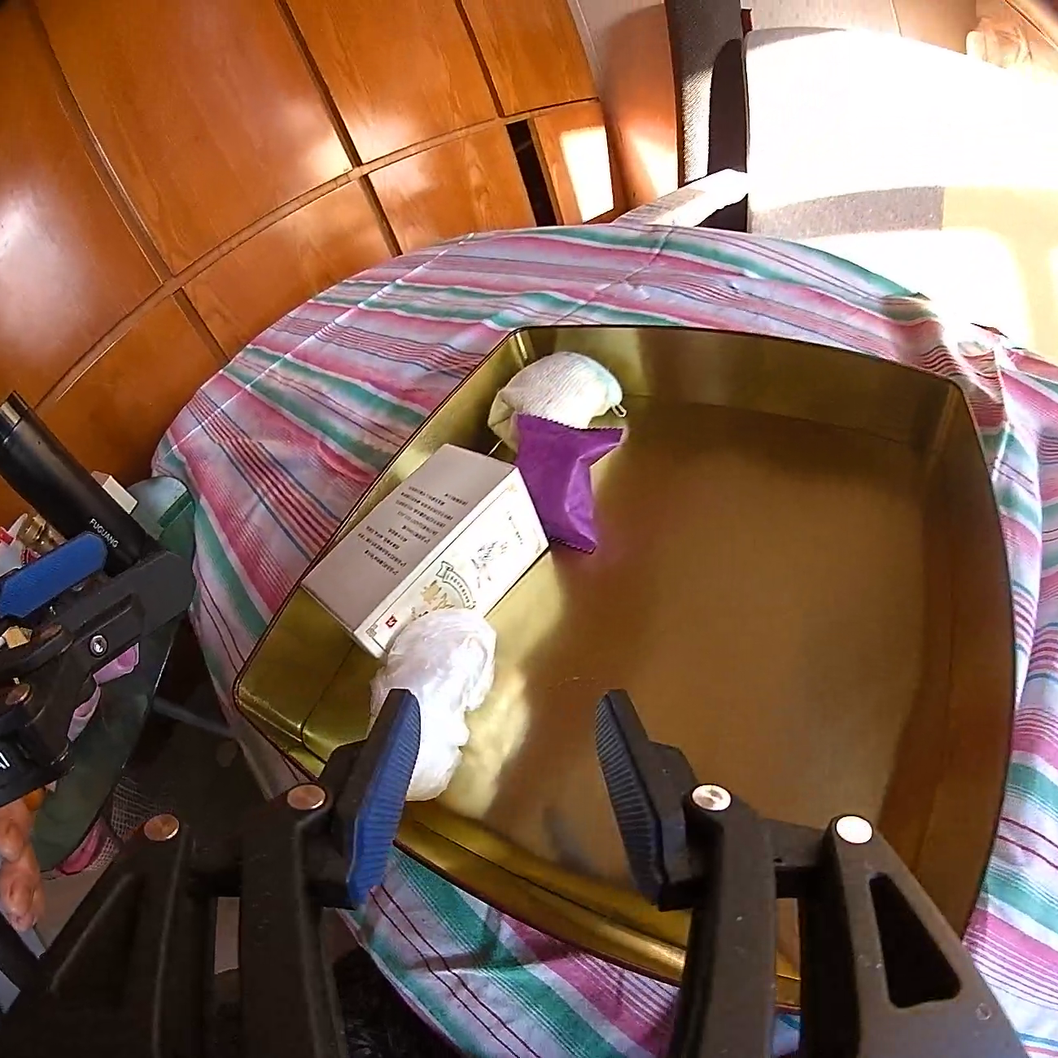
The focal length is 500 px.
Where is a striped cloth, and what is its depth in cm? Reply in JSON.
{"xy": [284, 439], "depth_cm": 41.0}
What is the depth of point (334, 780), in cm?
8.1
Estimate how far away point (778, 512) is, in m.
0.219
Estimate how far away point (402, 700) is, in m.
0.108
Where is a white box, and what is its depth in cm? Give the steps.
Position in the image: (456, 534)
Endpoints: (352, 635), (519, 474)
Apparent size = sqrt((519 - 352)^2 + (635 - 474)^2) = 232 px
Physical size: about 9.5 cm
Distance from the camera = focal length * physical size / apparent size = 500 * 9.5 / 232 = 20.5 cm
